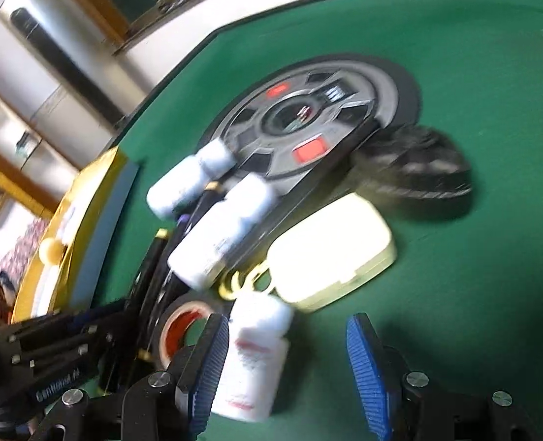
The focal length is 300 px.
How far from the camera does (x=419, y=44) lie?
24.7cm

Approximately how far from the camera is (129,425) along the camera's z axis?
5.3 cm

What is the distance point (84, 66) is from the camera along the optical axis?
1.31m

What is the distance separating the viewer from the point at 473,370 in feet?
0.32

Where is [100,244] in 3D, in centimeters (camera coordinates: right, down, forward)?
(-18.2, 2.2, 28.5)

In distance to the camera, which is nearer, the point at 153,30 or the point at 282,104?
the point at 282,104

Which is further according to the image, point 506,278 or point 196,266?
point 196,266

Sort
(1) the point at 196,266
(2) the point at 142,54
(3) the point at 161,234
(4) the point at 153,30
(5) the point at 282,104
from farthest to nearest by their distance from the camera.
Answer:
(2) the point at 142,54, (4) the point at 153,30, (5) the point at 282,104, (3) the point at 161,234, (1) the point at 196,266

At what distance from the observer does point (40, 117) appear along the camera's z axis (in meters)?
1.45

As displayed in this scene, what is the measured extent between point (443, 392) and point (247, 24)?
70.5 cm

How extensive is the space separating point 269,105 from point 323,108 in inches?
2.69

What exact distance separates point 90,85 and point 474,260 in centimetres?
187.4

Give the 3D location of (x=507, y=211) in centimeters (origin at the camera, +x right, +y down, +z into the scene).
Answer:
(12.7, -0.8, 12.7)

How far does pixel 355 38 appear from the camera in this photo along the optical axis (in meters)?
0.31

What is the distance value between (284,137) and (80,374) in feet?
0.74

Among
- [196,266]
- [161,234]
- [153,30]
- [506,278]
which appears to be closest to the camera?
[506,278]

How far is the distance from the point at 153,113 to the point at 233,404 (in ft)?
1.62

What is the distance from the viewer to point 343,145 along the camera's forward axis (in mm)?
195

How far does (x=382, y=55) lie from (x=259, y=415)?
1.045ft

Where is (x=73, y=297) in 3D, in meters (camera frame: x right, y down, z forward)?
(-0.189, 0.068, 0.235)

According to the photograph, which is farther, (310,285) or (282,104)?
(282,104)

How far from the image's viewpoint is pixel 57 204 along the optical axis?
1.59 m

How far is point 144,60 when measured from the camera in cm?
159.7
